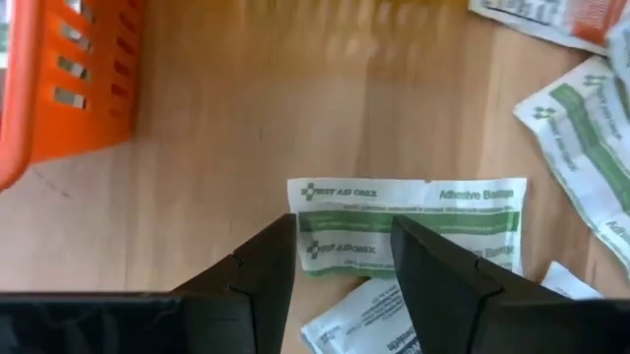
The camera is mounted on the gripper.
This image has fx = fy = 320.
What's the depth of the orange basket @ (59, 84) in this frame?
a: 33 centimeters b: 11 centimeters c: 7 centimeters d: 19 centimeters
c: 7 centimeters
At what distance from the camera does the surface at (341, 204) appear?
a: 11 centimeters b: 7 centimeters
a: 11 centimeters
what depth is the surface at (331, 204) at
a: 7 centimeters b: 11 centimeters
b: 11 centimeters
